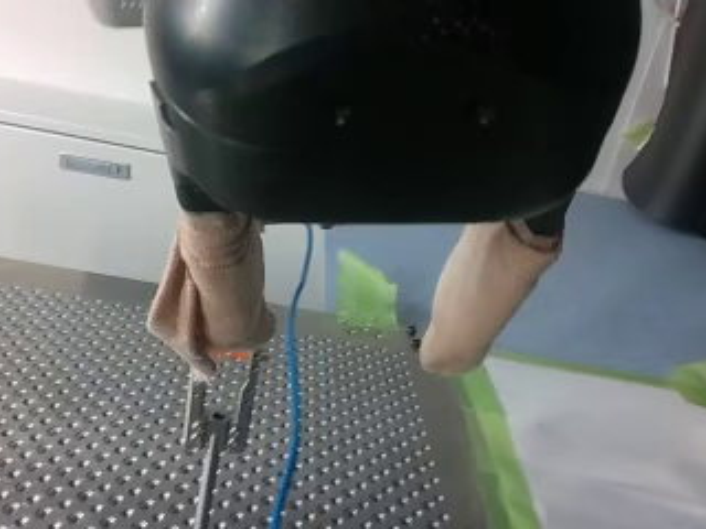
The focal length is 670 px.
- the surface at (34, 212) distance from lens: 46.0 inches
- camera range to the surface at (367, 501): 19.1 inches
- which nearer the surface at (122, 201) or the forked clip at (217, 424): The forked clip at (217, 424)
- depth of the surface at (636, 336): 34.8 inches
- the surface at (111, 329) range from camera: 24.7 inches
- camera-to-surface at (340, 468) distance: 20.2 inches
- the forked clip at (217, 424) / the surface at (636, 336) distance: 27.5 inches
